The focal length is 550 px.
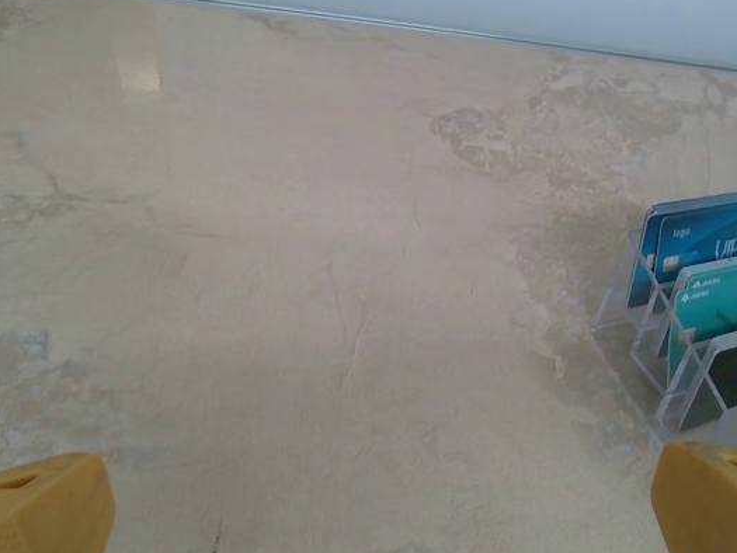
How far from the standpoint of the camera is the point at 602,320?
12.79 inches

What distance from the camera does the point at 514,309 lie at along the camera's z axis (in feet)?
1.07

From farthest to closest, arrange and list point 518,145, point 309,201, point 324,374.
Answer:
point 518,145, point 309,201, point 324,374

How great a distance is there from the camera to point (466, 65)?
0.49m

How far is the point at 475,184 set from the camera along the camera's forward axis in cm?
39.2

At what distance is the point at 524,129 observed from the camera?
0.45 m

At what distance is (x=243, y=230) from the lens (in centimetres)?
33.1

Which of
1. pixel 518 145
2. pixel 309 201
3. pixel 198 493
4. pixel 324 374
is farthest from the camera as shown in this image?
pixel 518 145

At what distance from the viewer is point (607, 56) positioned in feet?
1.81

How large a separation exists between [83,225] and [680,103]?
20.62 inches

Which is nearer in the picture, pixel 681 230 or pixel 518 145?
pixel 681 230

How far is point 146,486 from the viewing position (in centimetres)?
23.5

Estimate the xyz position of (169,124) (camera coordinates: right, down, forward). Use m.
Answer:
(-0.139, -0.106, 0.381)

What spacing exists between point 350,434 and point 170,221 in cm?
16.7

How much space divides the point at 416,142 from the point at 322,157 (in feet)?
0.25

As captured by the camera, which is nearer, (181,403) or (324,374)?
(181,403)

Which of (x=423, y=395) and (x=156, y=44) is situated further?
(x=156, y=44)

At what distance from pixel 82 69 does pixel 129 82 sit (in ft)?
0.12

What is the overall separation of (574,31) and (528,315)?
0.46 m

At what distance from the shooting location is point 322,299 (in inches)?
12.17

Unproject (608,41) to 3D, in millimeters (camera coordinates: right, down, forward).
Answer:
(286, -280, 643)

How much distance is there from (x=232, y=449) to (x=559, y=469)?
159mm

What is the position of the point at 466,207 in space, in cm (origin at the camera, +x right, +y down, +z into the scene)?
(6.8, -4.8, 37.7)
